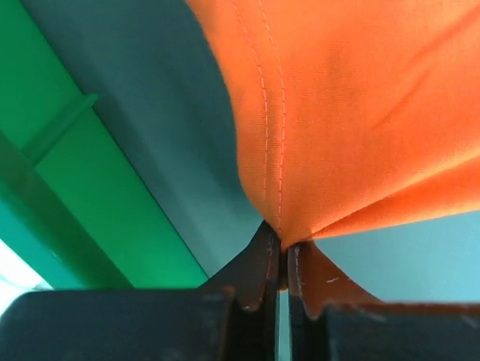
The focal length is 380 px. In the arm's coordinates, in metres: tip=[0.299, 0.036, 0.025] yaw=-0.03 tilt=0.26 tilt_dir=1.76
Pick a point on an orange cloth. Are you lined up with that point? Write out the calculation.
Orange cloth: at (405, 80)
Where the gripper would land: (286, 203)
Offset right in the picture ≈ 0.040 m
Offset up in the picture ≈ 0.056 m
Picture right, in the arm's axes = (cos(yaw), sin(yaw)) = (cos(-0.03), sin(-0.03)) = (1.000, -0.030)
Picture up, in the arm's axes = (-sin(yaw), cos(yaw)) = (0.030, 1.000)
Move = offset right × picture right + offset up × picture up = 0.040 × (1.000, -0.030) + 0.056 × (0.030, 1.000) = (0.042, 0.055) m
Target = tip + move = (0.299, 0.036) + (0.042, 0.055) = (0.341, 0.091) m
Length of the move = √(0.042² + 0.055²) = 0.069 m
Lined up (within 0.02 m)? 0.069 ≥ 0.02, so no
